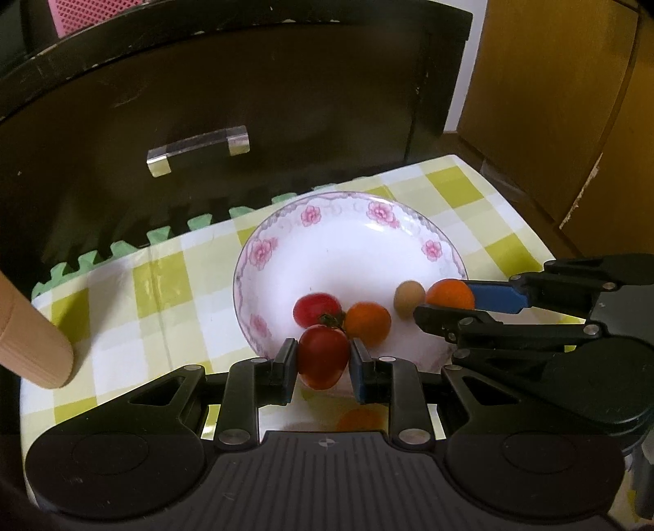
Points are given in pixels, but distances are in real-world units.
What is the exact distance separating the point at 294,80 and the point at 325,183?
0.128 meters

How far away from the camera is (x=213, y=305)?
24.4 centimetres

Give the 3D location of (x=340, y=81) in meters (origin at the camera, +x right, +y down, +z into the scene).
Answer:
(0.013, -0.176, 0.237)

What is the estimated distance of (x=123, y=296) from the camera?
239 millimetres

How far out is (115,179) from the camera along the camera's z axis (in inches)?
8.75

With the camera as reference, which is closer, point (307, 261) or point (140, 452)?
point (140, 452)

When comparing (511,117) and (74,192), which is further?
(511,117)

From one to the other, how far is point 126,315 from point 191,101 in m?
0.192

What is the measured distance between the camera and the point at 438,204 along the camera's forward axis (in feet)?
1.042

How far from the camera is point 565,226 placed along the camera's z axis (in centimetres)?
56.5

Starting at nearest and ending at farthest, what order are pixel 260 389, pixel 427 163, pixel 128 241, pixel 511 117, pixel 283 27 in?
pixel 260 389 < pixel 283 27 < pixel 128 241 < pixel 427 163 < pixel 511 117

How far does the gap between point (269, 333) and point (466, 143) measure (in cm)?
88.6

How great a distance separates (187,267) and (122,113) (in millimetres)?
153

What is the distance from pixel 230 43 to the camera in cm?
17.6

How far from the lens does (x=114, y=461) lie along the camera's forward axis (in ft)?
0.142

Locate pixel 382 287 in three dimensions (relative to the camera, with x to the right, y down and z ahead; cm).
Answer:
(4.7, 0.9, 25.5)

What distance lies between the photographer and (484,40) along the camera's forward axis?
0.571m
